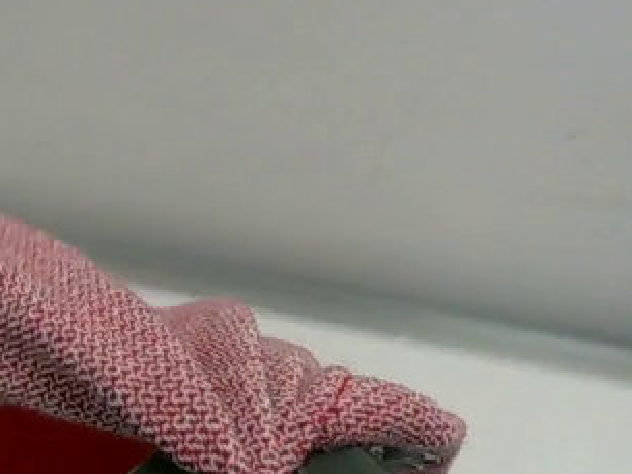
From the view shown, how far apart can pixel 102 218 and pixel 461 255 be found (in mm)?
400

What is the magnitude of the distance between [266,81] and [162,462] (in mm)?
673

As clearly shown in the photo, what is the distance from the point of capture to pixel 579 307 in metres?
0.830

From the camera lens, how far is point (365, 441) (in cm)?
10.3

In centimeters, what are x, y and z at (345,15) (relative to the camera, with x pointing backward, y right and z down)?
(-68.1, 2.3, -18.4)

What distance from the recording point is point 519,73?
67.8 cm

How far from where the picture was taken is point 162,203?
87.7 cm

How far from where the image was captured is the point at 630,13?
624 mm

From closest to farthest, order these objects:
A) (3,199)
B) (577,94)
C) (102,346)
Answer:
(102,346) < (577,94) < (3,199)

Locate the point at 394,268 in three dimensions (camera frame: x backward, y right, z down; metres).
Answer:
(-0.857, 0.081, 0.033)

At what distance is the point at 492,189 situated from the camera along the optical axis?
0.761m

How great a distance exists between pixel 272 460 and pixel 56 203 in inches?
34.61

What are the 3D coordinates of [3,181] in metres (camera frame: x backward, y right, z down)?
(-0.918, -0.360, -0.064)

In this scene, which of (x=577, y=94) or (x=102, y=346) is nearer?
(x=102, y=346)

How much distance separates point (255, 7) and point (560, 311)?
0.430 meters

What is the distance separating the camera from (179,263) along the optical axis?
895mm

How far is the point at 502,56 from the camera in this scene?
67.3 cm

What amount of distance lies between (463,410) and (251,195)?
11.70 inches

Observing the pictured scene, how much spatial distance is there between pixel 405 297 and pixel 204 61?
327 millimetres

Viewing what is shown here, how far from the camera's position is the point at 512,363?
2.622 feet

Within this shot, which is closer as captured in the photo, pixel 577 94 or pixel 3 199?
pixel 577 94

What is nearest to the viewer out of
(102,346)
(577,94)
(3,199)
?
(102,346)

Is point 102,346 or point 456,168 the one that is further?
point 456,168
